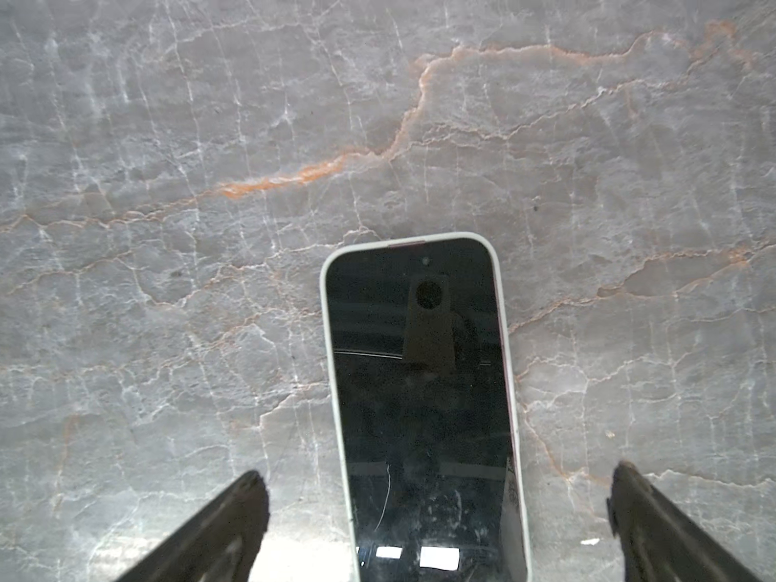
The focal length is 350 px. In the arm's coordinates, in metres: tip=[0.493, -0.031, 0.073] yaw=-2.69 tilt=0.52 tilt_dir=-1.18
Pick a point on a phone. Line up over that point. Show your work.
Phone: at (412, 295)
Spot straight below the gripper: (428, 430)
Error right in the image ≈ -0.007 m
Error up in the image ≈ 0.052 m
Image right, in the arm's axes = (cos(yaw), sin(yaw)) = (cos(-2.69), sin(-2.69)) = (-0.900, -0.436)
Image up, in the arm's axes = (-sin(yaw), cos(yaw)) = (0.436, -0.900)
Move = error right × image right + error up × image up = -0.007 × (-0.900, -0.436) + 0.052 × (0.436, -0.900) = (0.029, -0.044) m
Goal = tip + move = (0.493, -0.031) + (0.029, -0.044) = (0.522, -0.075) m
Length of the move = √(0.029² + (-0.044)²) = 0.053 m
Lined up before moving (within 0.02 m)? 0.053 ≥ 0.02, so no
